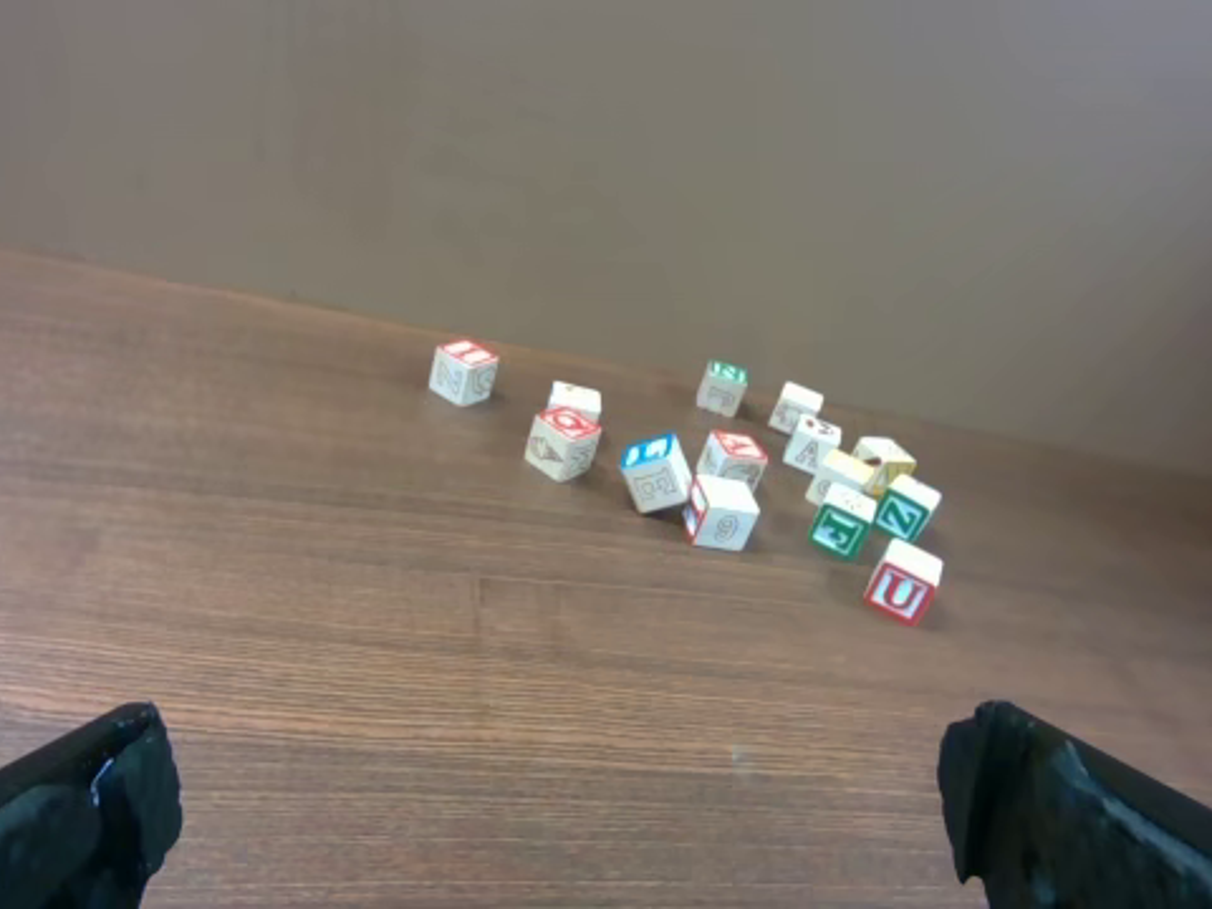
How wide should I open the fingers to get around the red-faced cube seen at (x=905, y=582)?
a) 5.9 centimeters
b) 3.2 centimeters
b)
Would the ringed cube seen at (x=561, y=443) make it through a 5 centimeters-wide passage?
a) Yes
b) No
a)
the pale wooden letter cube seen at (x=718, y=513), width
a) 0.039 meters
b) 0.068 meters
a)
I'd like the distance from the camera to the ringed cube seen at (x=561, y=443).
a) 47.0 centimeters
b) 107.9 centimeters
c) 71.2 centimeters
a)
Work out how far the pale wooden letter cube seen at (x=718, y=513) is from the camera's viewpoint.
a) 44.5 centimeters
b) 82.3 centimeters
a)
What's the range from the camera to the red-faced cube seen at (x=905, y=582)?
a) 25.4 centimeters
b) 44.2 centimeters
b)
